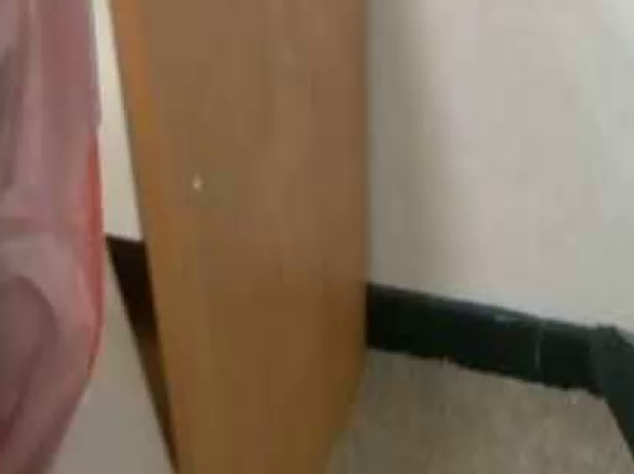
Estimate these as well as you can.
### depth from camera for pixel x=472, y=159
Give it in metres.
approximately 0.644 metres

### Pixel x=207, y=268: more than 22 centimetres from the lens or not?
yes

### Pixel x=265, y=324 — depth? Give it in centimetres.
approximately 47.9 centimetres

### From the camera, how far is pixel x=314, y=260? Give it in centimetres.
approximately 55.9 centimetres

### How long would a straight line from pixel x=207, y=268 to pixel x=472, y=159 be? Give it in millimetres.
approximately 321 millimetres

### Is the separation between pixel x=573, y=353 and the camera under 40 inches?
yes

